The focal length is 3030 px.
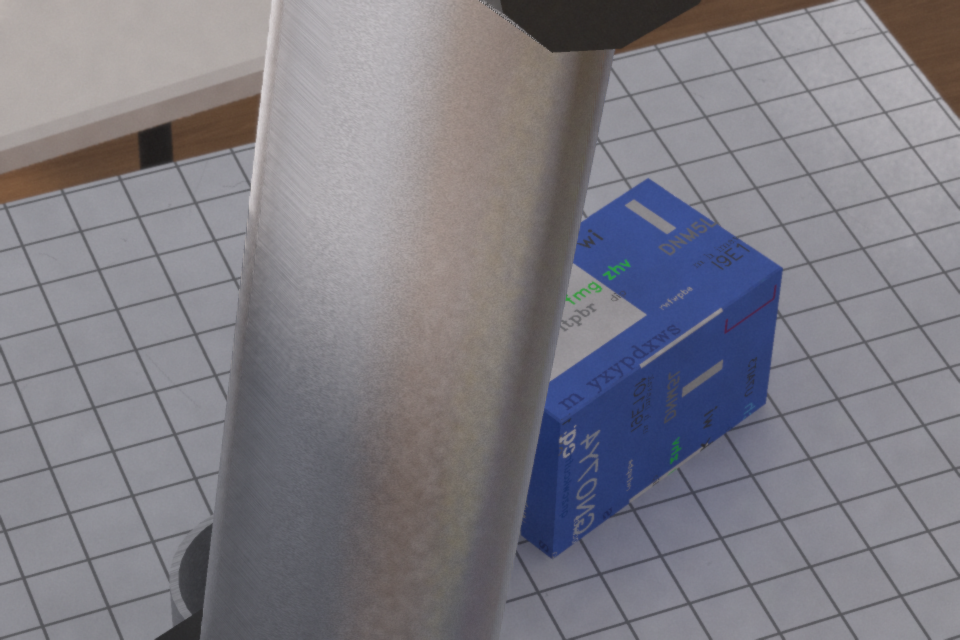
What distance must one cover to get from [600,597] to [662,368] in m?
0.089

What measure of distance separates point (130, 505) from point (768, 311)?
0.844 feet

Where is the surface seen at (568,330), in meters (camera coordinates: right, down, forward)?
(0.033, 0.004, 1.131)

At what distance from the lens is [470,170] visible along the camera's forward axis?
0.709m

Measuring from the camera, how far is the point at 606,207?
1.182 meters

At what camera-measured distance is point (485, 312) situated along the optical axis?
740 millimetres

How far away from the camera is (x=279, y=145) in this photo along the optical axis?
0.731 m

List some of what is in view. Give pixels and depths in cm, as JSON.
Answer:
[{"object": "box", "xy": [646, 359], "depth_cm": 112.1}]

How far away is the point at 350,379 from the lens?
749 mm

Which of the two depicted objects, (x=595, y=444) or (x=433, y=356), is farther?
(x=595, y=444)

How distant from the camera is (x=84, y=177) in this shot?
253.1 cm

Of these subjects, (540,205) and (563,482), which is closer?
(540,205)

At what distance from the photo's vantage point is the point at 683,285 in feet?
3.775

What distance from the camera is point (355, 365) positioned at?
0.746 m

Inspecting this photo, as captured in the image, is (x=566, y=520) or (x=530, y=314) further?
(x=566, y=520)

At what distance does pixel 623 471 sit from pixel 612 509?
0.73 inches

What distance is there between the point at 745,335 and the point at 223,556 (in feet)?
1.294

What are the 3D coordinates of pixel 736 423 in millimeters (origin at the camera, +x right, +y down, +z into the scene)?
(102, 41, 1202)
